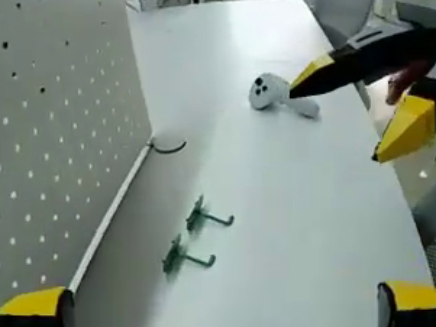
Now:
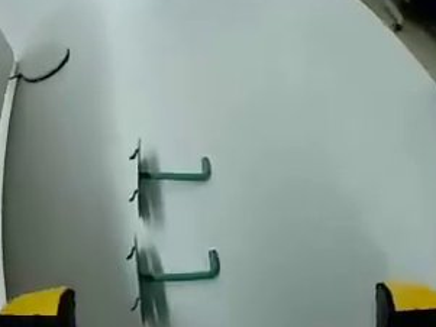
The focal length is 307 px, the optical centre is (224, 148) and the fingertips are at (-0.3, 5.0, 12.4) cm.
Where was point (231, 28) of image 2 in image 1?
[283, 154]
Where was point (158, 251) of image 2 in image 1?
[189, 247]
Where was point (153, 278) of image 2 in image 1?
[179, 255]
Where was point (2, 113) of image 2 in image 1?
[134, 162]
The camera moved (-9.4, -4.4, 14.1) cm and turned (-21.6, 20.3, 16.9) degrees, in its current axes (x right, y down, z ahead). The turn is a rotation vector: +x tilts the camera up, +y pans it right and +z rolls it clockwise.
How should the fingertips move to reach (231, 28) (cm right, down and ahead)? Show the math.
In image 1: (283, 154)
Lens distortion: small
With the camera's turn undone = (283, 154) rotated by (21.6, -20.3, -16.9) degrees = (154, 32)
Disparity in x = 154 - 231 = -77 px
Pixels from centre = 154 - 224 = -70 px
Depth = (focal length × move right - pixels from centre × move ahead) / disparity = (307 × (-9.4) - (-70) × 14.1) / (-77) = (-2885.8 - (-987)) / (-77) = -1898.8 / (-77) = 24.7 cm
Right of the camera ≈ 0.5 cm
Down from the camera ≈ -10.2 cm
Offset = (right, down, depth) - fingertips = (0.5, -10.2, 24.7) - (-0.3, 5.0, 12.4) = (0.8, -15.2, 12.3) cm
Between the fingers? no
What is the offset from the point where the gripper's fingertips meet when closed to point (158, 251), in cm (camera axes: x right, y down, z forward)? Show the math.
In image 1: (189, 247)
Lens distortion: small
With the camera's turn undone = (189, 247) rotated by (21.6, -20.3, -16.9) degrees = (91, 155)
Disparity in y = 155 - 251 = -96 px
Pixels from centre = 155 - 148 = 7 px
Depth = (focal length × move down - pixels from centre × move ahead) / disparity = (307 × (-4.4) - 7 × 14.1) / (-96) = (-1350.8 - 98.7) / (-96) = -1449.5 / (-96) = 15.1 cm
Right of the camera ≈ -3.4 cm
Down from the camera ≈ 5.3 cm
Offset = (right, down, depth) - fingertips = (-3.4, 5.3, 15.1) - (-0.3, 5.0, 12.4) = (-3.1, 0.3, 2.7) cm
Between the fingers? no
